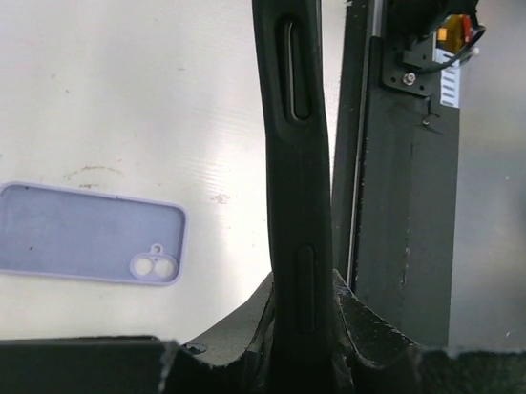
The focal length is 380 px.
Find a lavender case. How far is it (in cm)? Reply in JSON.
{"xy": [58, 233], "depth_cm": 31.5}
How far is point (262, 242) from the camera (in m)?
0.37
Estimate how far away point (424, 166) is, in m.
0.44
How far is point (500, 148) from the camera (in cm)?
48.0
